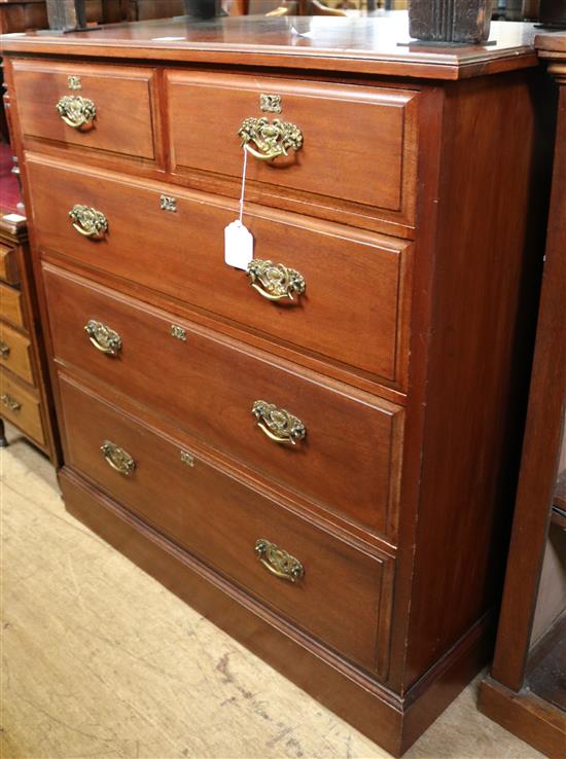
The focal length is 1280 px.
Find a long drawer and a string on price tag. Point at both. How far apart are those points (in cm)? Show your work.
Long drawer: at (201, 274), depth ≈ 209.0 cm
String on price tag: at (239, 232), depth ≈ 196.0 cm
Difference across the image ≈ 8.5 cm
Depth difference = 209.0 - 196.0 = 13.0 cm
Distance = sqrt(difference across the image^2 + depth difference^2) = sqrt(8.5^2 + 13.0^2) = 15.5 cm
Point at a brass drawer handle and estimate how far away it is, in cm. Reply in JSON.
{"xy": [269, 137], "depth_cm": 185.7}
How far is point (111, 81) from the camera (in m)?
2.11
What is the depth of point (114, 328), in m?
2.36
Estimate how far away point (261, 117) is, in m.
1.86
